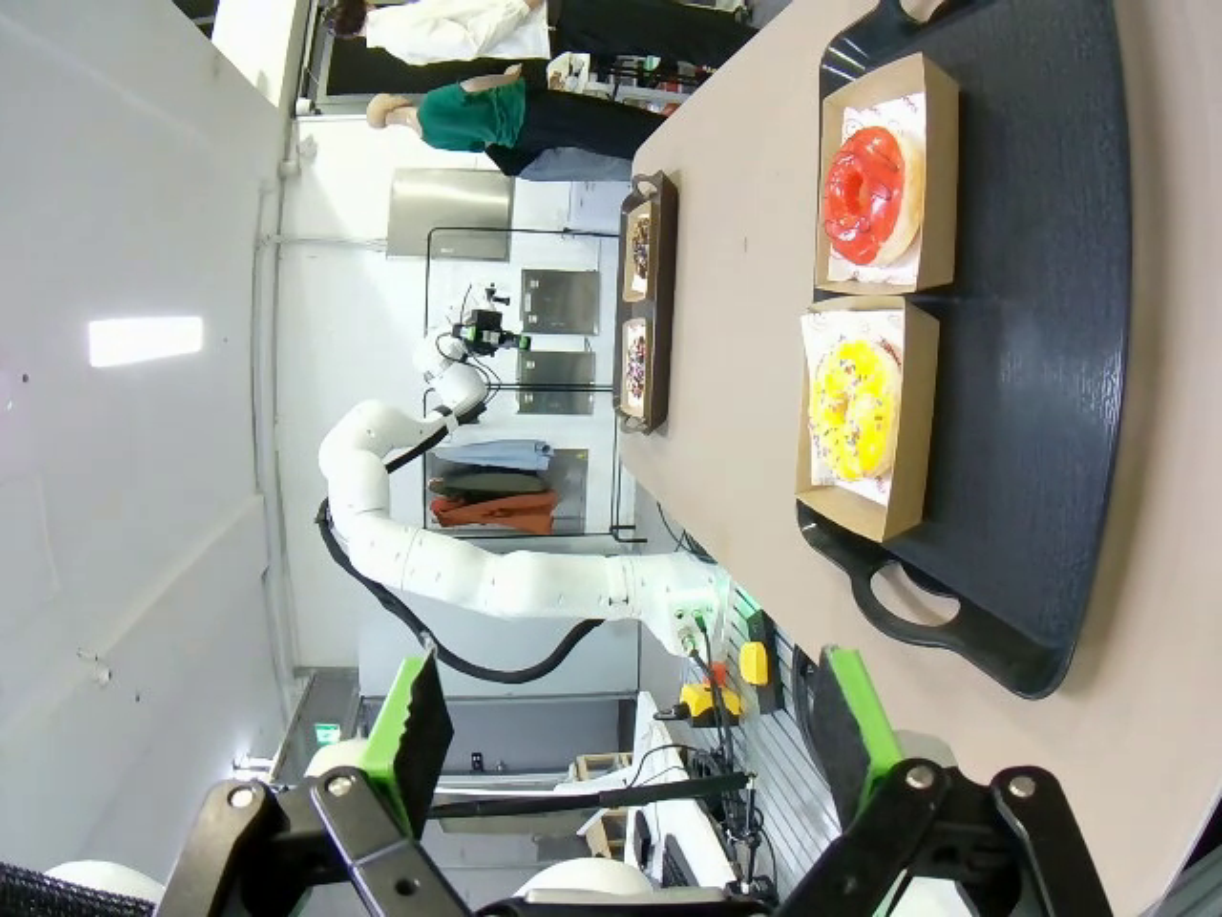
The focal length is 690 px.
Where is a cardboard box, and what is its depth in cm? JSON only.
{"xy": [913, 75], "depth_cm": 33.6}
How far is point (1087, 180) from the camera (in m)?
0.251
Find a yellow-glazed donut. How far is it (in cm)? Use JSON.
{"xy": [854, 386], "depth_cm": 41.8}
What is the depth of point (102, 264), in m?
1.917
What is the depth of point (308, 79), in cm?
373.9
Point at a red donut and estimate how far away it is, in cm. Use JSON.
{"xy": [871, 176], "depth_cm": 37.9}
